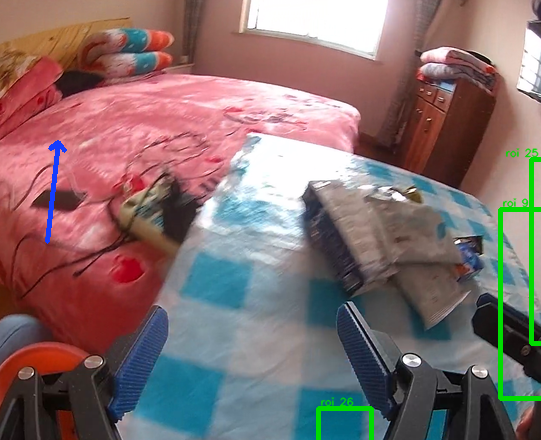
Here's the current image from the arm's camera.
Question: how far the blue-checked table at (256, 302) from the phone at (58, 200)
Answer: Straight line: 19.8 in.

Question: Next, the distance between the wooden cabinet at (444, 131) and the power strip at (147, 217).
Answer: Roughly 64.4 in.

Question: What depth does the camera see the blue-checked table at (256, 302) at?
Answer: I'd estimate 8.8 in.

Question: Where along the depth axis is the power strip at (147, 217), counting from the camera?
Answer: I'd estimate 15.3 in.

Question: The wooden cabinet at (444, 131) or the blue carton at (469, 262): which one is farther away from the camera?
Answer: Looks like the wooden cabinet.

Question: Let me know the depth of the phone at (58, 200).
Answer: It's 16.8 in away.

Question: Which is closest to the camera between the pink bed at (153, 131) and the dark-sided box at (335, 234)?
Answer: The dark-sided box is closer to the camera.

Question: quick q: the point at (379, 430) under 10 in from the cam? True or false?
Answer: true

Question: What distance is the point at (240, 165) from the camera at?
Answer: 16.4 in or so.

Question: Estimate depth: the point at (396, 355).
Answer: 2.9 in or so.

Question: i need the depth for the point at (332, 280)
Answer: Around 10.1 in.

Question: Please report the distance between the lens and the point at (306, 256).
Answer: 10.9 in or so.

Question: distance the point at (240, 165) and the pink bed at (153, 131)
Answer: Around 19.8 in.

